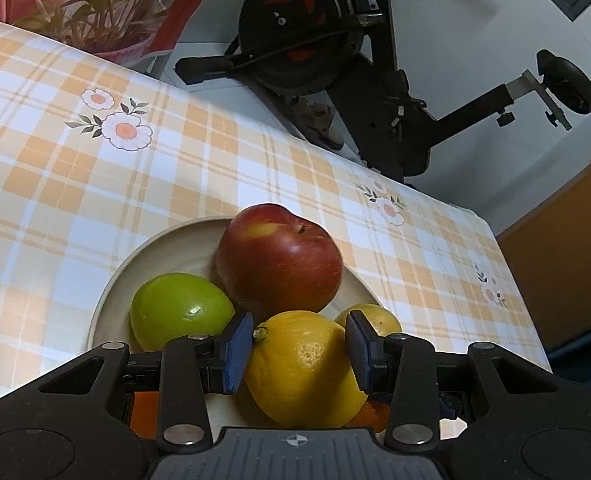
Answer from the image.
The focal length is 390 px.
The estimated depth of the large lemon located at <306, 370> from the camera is 0.147 metres.
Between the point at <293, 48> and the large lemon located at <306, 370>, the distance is 1.216 metres.
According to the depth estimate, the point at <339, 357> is 0.151 metres from the camera.
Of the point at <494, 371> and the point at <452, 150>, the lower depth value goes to the point at <494, 371>.
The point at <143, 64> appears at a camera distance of 0.812 metres.
